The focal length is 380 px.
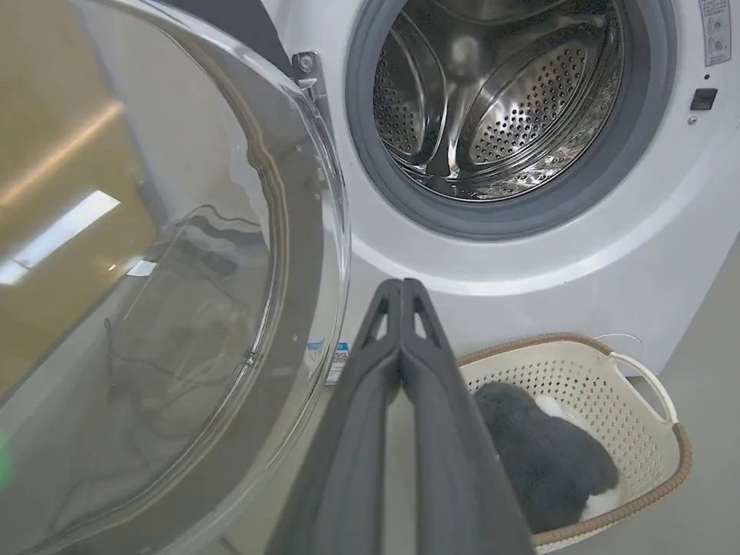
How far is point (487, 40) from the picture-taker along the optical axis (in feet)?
2.16

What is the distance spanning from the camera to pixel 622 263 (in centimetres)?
46.2

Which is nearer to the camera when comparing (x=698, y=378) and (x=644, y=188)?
(x=644, y=188)

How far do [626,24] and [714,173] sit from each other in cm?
19.4

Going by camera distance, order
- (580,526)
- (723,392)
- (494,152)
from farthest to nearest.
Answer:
(494,152), (723,392), (580,526)

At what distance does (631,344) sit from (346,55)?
1.891 feet

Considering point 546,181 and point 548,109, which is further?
point 548,109

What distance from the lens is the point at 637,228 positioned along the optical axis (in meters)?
0.44

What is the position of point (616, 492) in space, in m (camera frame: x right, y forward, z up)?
(0.289, 0.415, -0.256)

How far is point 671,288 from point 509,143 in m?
0.43

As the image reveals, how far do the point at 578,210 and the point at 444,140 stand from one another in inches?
16.02

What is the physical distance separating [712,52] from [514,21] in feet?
1.30

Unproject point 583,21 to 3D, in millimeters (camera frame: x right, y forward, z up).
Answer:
(369, 599, 449)

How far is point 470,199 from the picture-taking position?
47.9cm

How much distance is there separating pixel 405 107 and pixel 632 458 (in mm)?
708

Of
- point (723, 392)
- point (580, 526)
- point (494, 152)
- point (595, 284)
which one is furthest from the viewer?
point (494, 152)

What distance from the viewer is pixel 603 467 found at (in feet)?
1.40

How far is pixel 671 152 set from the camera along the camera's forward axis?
1.262 ft

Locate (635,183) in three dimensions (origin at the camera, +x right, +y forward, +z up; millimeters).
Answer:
(316, 414, 113)

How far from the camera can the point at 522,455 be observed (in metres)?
0.46

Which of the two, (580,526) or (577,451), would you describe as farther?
(577,451)

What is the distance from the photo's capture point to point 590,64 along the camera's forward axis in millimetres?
622

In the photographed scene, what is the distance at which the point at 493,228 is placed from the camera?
47.4cm
